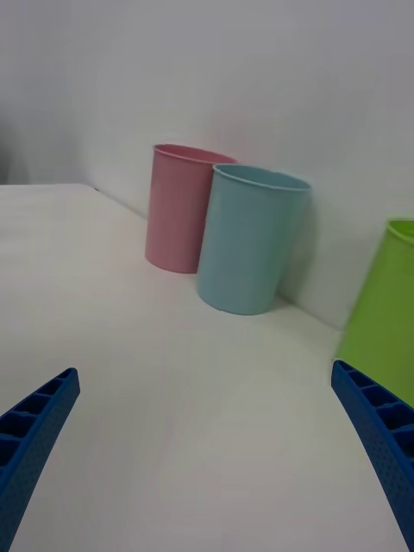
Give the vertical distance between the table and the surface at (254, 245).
The surface at (254, 245) is 128 mm above the table.
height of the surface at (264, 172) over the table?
Relative to the table, the height of the surface at (264, 172) is 216 mm.
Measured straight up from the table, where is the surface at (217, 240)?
Measured up from the table, the surface at (217, 240) is at 116 mm.
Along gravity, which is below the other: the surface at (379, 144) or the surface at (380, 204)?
Of the surface at (379, 144) and the surface at (380, 204), the surface at (380, 204) is lower.
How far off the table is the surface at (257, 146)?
The surface at (257, 146) is 254 mm above the table.
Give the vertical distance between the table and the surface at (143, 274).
Measured up from the table, the surface at (143, 274) is at 0 mm.
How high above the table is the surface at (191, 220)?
The surface at (191, 220) is 112 mm above the table.
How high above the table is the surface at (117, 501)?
Measured up from the table, the surface at (117, 501) is at 0 mm.
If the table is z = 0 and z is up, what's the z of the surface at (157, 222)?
Measured up from the table, the surface at (157, 222) is at 90 mm.
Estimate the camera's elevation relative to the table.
The camera is 306 mm above the table.
